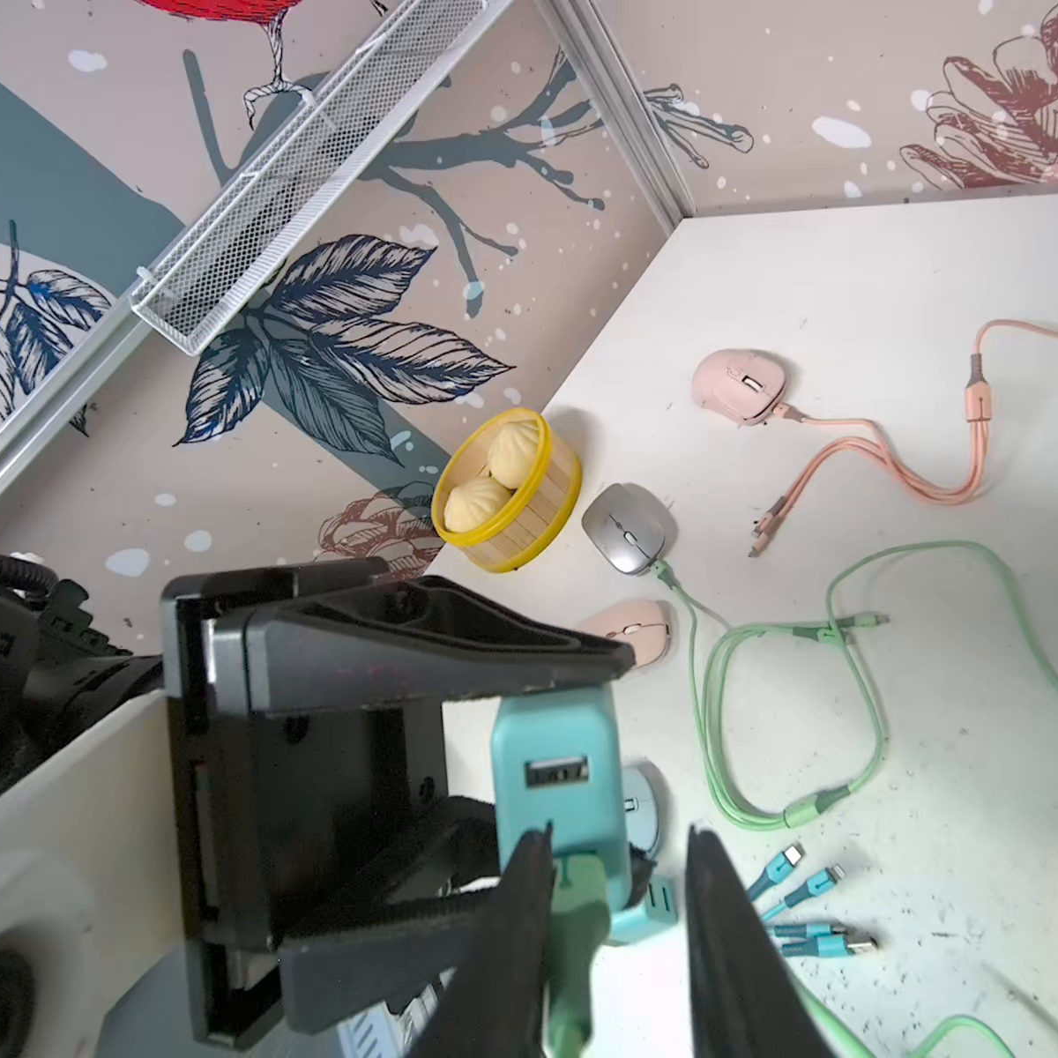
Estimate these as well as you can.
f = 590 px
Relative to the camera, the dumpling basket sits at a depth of 60 cm.
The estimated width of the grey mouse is 6 cm.
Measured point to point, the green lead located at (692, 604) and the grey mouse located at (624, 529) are 10 cm apart.
